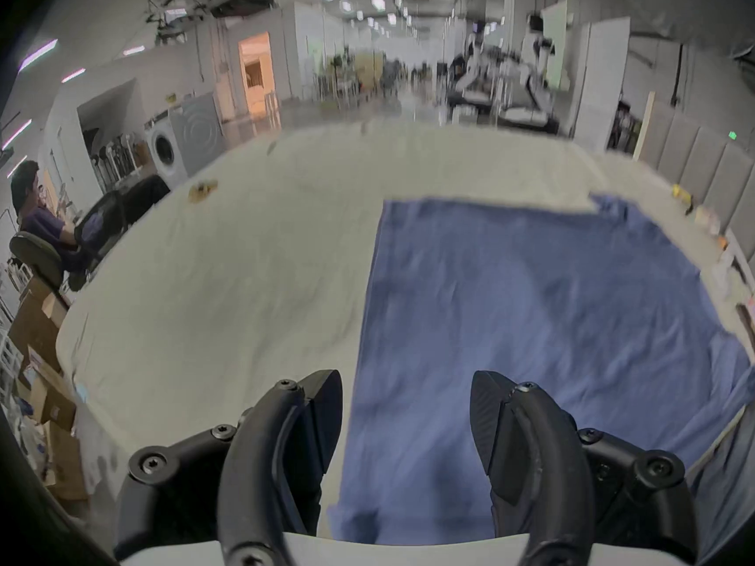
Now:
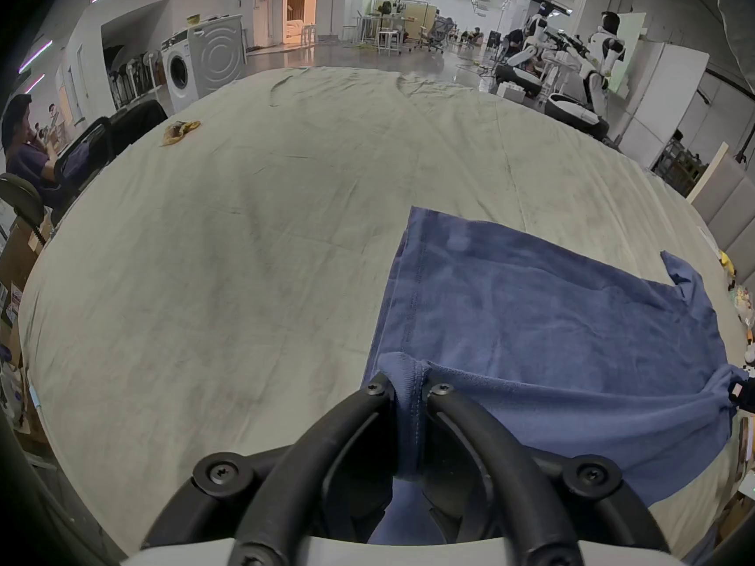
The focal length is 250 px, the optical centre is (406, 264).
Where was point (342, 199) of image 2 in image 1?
[343, 206]
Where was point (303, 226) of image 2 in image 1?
[323, 222]
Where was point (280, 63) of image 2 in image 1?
[250, 133]
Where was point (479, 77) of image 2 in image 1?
[435, 109]
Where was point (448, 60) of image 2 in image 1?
[404, 100]
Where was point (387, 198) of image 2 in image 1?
[370, 200]
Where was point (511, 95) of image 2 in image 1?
[465, 117]
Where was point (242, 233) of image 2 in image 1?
[285, 232]
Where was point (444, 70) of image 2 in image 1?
[403, 111]
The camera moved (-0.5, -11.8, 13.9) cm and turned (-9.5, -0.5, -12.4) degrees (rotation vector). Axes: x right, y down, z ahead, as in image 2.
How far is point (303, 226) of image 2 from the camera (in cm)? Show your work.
Match in image 1: (323, 222)
Lens distortion: small
Without the rotation = (323, 222) rotated by (9.5, 0.5, 12.4) degrees = (337, 160)
Shift in y = 160 - 226 = -66 px
Pixels from centre = 160 - 264 = -104 px
Depth = (focal length · move down - pixels from centre · move ahead) / shift = (250 · (-11.8) - (-104) · 13.9) / (-66) = (-2950 - (-1445.6)) / (-66) = -1504.4 / (-66) = 22.8 cm
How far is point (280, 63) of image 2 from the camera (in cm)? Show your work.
Match in image 1: (250, 133)
Lens distortion: too large to triangulate
Estimated depth ≈ 295.7 cm
